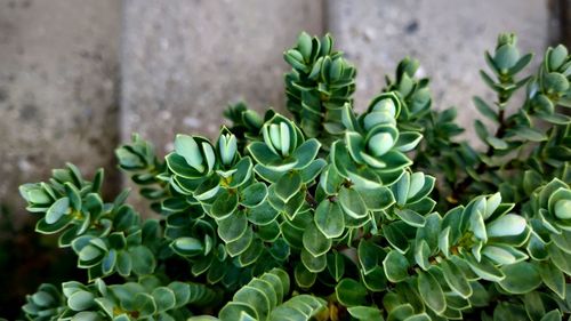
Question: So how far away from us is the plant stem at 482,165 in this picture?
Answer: Close to 47.7 cm.

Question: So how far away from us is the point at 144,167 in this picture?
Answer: Close to 46.1 cm.

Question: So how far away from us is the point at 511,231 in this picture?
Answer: Close to 36.3 cm.

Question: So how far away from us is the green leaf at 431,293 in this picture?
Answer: Close to 38.5 cm.

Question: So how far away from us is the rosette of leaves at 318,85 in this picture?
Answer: Close to 43.3 cm.

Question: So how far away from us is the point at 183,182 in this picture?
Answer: Close to 38.0 cm.

